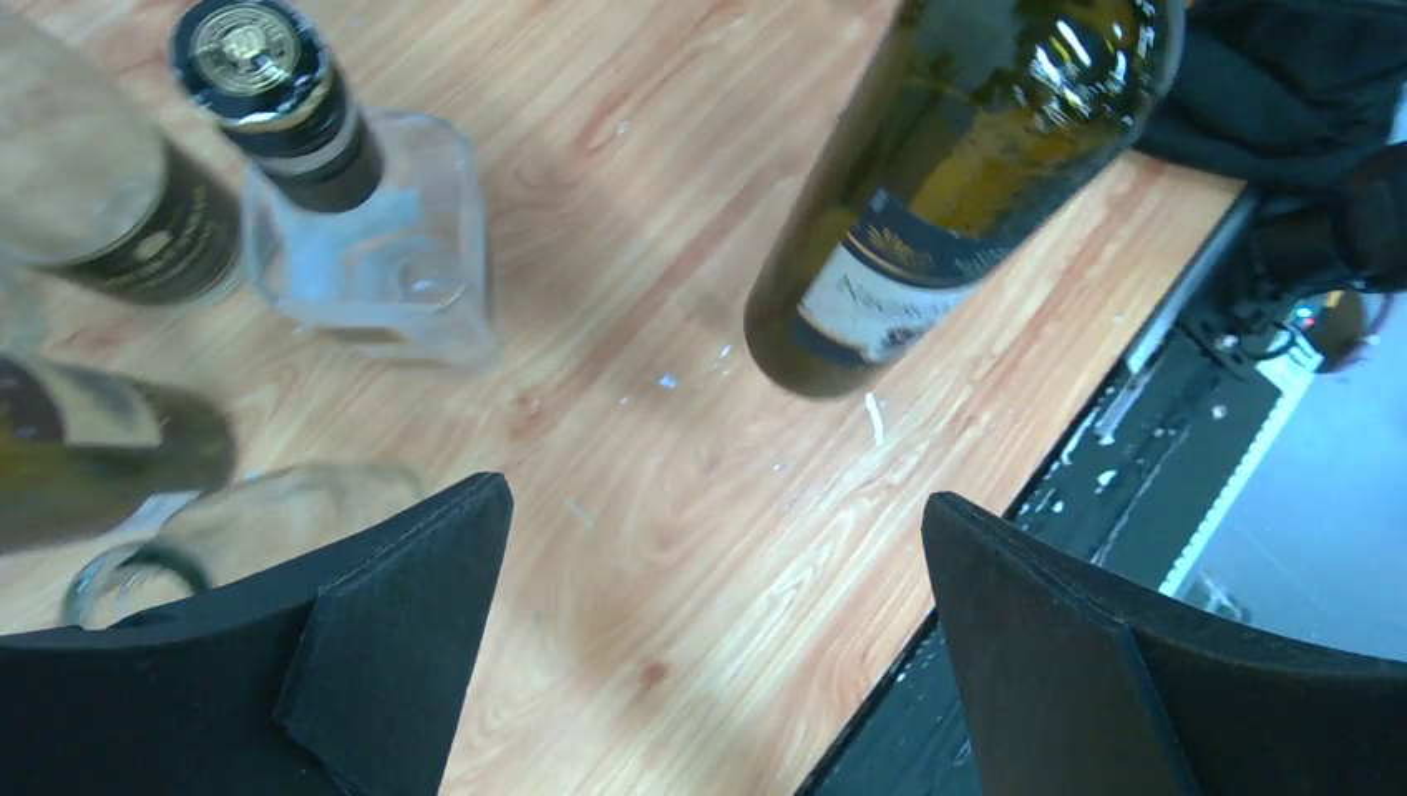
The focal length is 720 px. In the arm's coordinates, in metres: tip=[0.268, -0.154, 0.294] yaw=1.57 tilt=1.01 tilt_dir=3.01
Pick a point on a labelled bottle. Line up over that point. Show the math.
Labelled bottle: at (1009, 92)
Where the gripper would land: (624, 494)
Offset right in the picture ≈ 0.069 m
Offset up in the picture ≈ 0.096 m
Picture right, in the arm's axes = (cos(yaw), sin(yaw)) = (cos(1.57), sin(1.57)) = (0.001, 1.000)
Picture up, in the arm's axes = (-sin(yaw), cos(yaw)) = (-1.000, 0.001)
Move = offset right × picture right + offset up × picture up = 0.069 × (0.001, 1.000) + 0.096 × (-1.000, 0.001) = (-0.096, 0.069) m
Goal = tip + move = (0.268, -0.154) + (-0.096, 0.069) = (0.172, -0.085) m
Length of the move = √((-0.096)² + 0.069²) = 0.118 m
Lined up to begin with (within 0.02 m)? 0.118 ≥ 0.02, so no
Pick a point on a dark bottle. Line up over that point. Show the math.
Dark bottle: at (251, 57)
Where the gripper would land: (624, 494)
Offset right in the picture ≈ -0.094 m
Offset up in the picture ≈ 0.084 m
Picture right, in the arm's axes = (cos(yaw), sin(yaw)) = (cos(1.57), sin(1.57)) = (0.001, 1.000)
Picture up, in the arm's axes = (-sin(yaw), cos(yaw)) = (-1.000, 0.001)
Move = offset right × picture right + offset up × picture up = -0.094 × (0.001, 1.000) + 0.084 × (-1.000, 0.001) = (-0.084, -0.094) m
Goal = tip + move = (0.268, -0.154) + (-0.084, -0.094) = (0.184, -0.248) m
Length of the move = √((-0.084)² + (-0.094)²) = 0.126 m
Lined up to begin with (within 0.02 m)? 0.126 ≥ 0.02, so no
